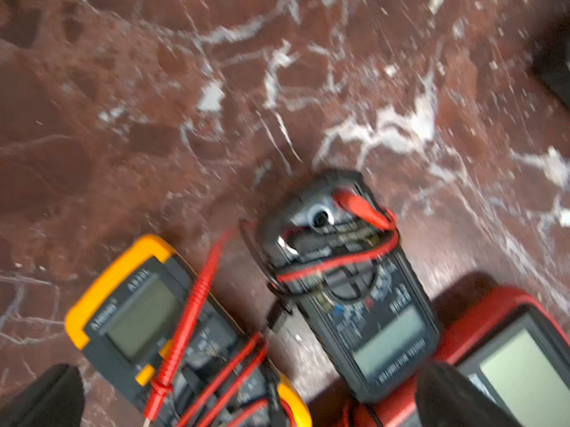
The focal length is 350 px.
Q1. does the surface at x=440, y=259 exceed 10 cm in distance from the camera
A1. Yes.

Q2. How far off is the surface at x=168, y=178 from whoever took this picture? (Unit: centimeters)
A2. 22.1 cm.

Q3. Has the surface at x=428, y=98 got more than 12 cm of space between it and the camera?
A3. Yes.

Q4. The surface at x=338, y=192 vs the surface at x=230, y=89, which is nearer the lens?
A4. The surface at x=338, y=192.

Q5. How far are the surface at x=140, y=309 and the surface at x=362, y=186 from each other? (Unit: centimeters)
A5. 13.8 cm.

